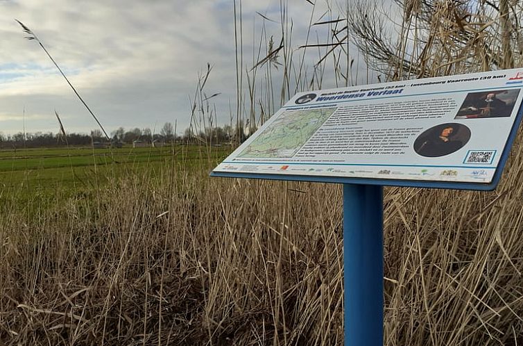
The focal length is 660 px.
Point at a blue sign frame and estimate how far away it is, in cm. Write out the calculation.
Position in the image: (396, 181)
Edges: (213, 176), (504, 165)
Span in pixels = √((504 - 213)² + (176 - 165)²) = 291 px
Real span ≈ 73.0 cm
Depth = focal length × real span / span in pixels = 660 × 73.0 / 291 = 165.6 cm
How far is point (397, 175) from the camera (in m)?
1.72
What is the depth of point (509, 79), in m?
1.83
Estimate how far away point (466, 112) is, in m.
1.80
